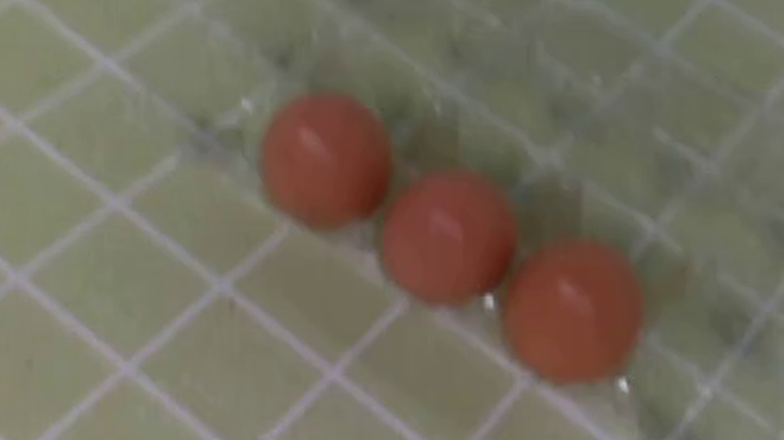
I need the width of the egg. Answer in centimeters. Around 4.3 centimeters.
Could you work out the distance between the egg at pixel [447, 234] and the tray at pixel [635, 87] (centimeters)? Around 14.6 centimeters.
